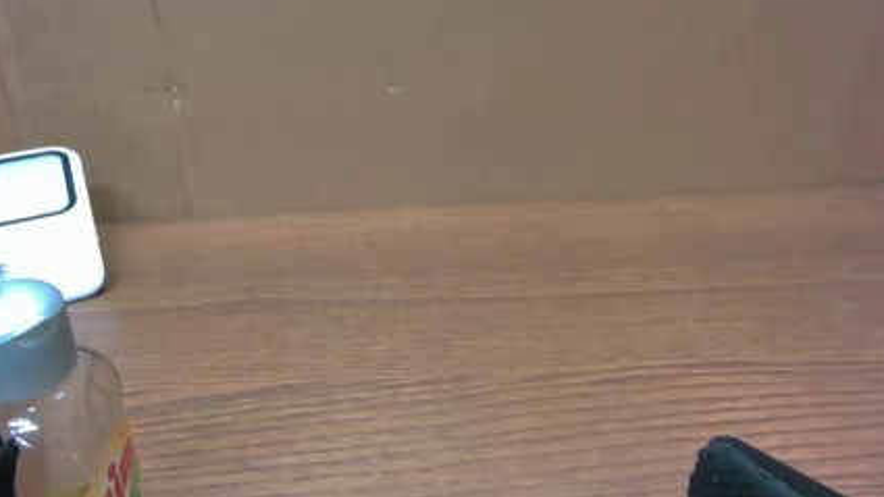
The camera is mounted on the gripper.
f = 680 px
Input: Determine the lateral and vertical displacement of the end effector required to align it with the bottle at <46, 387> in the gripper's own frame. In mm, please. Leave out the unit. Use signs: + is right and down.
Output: -92, 50
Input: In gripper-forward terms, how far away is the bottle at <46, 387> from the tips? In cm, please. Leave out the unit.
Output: 8.0
